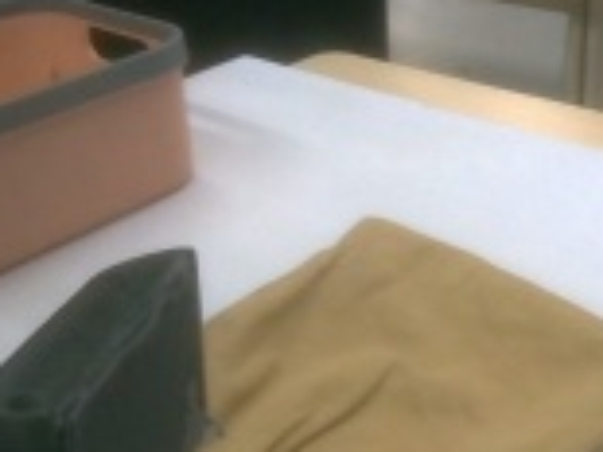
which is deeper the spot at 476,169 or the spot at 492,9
The spot at 492,9.
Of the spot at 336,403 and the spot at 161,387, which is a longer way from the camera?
The spot at 336,403.
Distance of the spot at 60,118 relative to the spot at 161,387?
~38.8cm.
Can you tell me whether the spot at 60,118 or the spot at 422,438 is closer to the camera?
The spot at 422,438.
